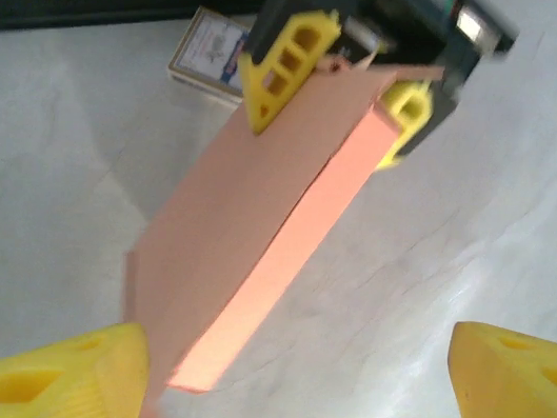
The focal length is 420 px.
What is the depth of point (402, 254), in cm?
31.0
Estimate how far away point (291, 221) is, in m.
0.134
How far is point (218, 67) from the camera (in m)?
0.302
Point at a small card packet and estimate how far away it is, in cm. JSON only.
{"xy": [209, 54], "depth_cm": 30.3}
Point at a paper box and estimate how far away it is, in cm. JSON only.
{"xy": [269, 231], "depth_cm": 13.7}
